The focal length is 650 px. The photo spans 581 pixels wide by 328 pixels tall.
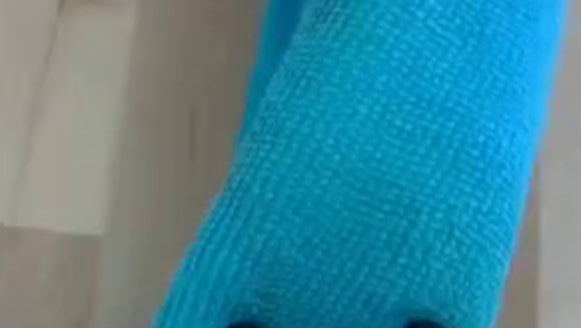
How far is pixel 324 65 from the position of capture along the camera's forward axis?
106mm

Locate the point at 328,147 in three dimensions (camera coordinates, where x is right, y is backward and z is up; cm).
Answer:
(0.6, -10.1, 0.2)

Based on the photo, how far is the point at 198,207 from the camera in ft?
0.352

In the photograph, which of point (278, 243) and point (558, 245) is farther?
point (558, 245)

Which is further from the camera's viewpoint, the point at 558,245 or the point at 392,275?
the point at 558,245

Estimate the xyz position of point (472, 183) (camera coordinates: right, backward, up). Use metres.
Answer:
(0.029, -0.105, -0.003)

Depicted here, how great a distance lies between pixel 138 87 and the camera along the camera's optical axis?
110mm

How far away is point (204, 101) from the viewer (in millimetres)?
112

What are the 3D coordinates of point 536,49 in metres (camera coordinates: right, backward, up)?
(0.042, -0.115, 0.019)

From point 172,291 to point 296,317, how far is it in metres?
0.019

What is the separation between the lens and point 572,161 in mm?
128

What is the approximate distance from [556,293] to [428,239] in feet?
0.121

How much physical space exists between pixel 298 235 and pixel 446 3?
0.152 feet

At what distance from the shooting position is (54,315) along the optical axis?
0.319ft

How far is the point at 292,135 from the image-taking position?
0.333 feet

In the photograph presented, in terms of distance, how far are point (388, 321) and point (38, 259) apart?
2.17 inches

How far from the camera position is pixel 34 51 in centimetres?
10.7

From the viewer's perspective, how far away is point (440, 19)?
11.0 cm

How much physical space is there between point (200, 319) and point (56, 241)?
0.087 ft

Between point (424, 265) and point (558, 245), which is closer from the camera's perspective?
point (424, 265)
